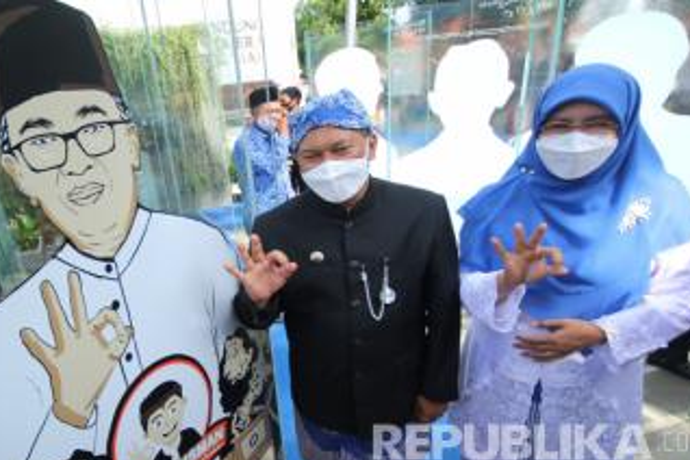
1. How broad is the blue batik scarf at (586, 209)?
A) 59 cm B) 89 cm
A)
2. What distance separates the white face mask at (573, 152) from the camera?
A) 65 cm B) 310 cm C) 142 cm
C)
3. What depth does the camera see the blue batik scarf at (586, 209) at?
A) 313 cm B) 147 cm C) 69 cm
B)
